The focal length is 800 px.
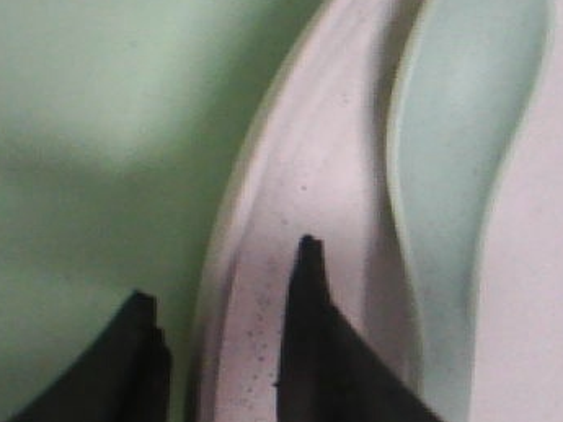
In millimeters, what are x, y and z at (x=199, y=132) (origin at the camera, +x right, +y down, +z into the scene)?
(-15, -15, 149)

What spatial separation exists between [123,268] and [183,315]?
0.02 m

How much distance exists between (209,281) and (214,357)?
0.044 feet

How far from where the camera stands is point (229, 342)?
14.8 centimetres

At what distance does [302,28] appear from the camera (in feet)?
0.53

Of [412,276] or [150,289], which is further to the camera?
[412,276]

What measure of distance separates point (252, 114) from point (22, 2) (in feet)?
0.16

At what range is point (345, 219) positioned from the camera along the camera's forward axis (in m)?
0.17

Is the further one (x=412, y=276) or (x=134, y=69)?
(x=412, y=276)

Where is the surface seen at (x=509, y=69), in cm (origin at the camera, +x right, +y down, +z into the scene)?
(5.0, -3.1, 17.8)

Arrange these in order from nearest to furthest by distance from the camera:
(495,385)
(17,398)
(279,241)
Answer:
(17,398), (279,241), (495,385)

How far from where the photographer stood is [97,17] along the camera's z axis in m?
0.14

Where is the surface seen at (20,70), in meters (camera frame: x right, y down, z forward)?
(-0.043, -0.023, 0.129)

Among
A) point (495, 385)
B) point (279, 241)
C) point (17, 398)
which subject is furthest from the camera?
point (495, 385)

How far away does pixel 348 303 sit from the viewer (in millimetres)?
165

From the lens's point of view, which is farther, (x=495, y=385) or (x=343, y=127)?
(x=495, y=385)

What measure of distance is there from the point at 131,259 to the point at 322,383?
5.0 cm

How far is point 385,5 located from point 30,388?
0.336ft

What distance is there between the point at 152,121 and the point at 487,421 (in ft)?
0.37

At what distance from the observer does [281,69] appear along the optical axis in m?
0.16

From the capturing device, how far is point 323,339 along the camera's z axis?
0.11 metres

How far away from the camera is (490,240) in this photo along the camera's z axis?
0.636 ft

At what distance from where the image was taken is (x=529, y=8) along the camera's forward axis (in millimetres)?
179
